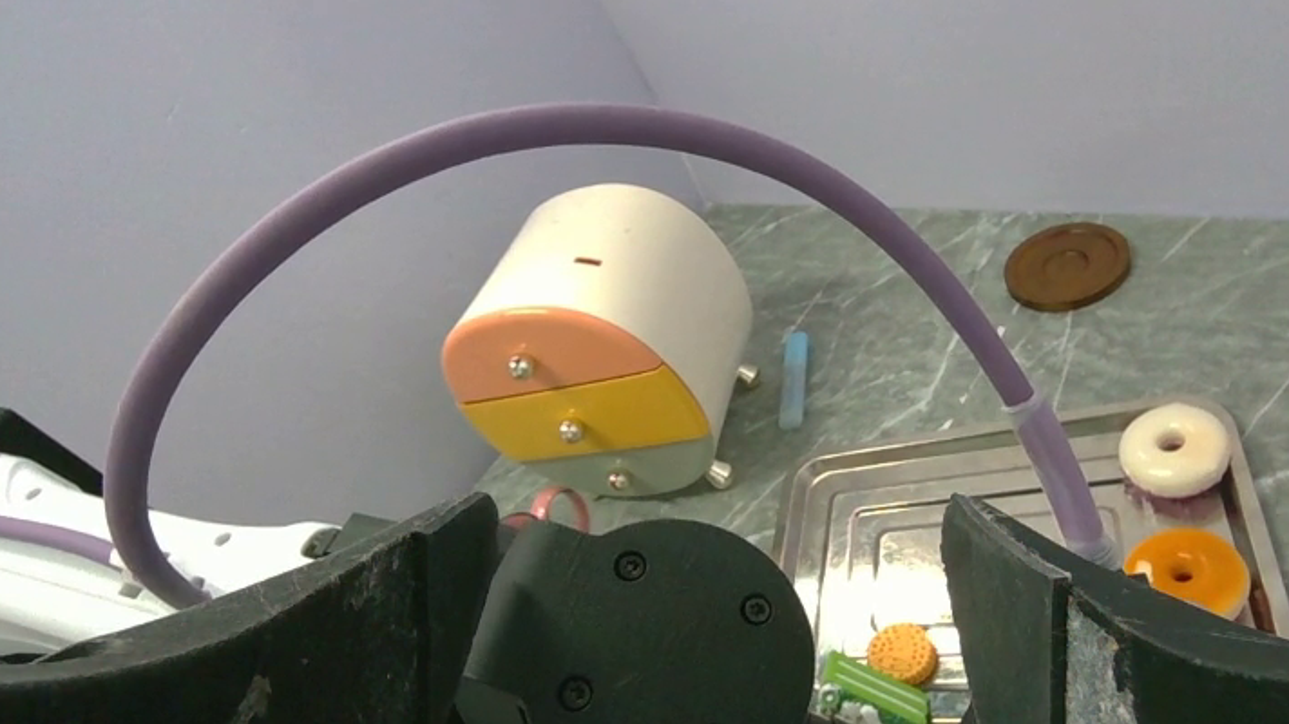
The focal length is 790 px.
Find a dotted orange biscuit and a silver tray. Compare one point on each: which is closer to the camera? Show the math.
Dotted orange biscuit: pixel (900, 650), depth ≈ 54.7 cm
Silver tray: pixel (859, 523), depth ≈ 64.7 cm
Comparison: 54.7 < 64.7
Answer: dotted orange biscuit
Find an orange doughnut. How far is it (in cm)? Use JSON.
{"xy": [1188, 560], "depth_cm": 48.3}
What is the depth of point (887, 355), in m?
0.762
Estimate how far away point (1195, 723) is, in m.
0.065
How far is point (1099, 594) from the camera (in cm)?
9.2
